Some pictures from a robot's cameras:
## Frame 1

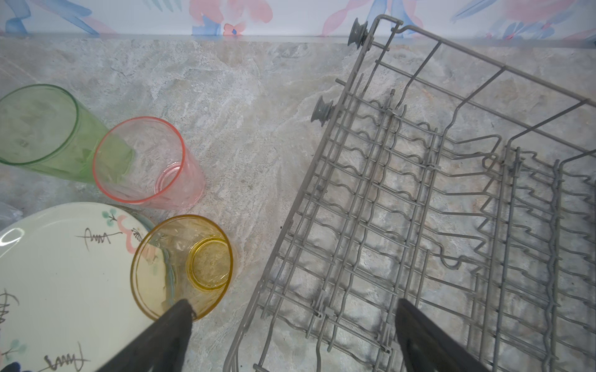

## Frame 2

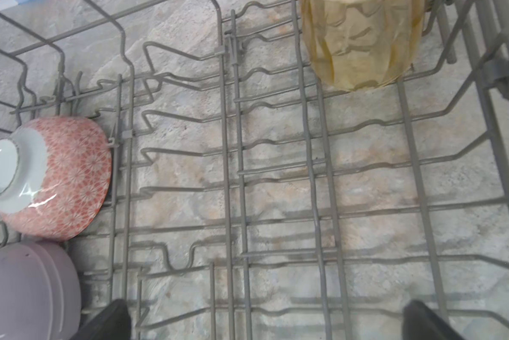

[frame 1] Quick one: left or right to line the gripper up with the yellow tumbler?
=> Left
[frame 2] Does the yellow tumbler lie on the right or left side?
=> Right
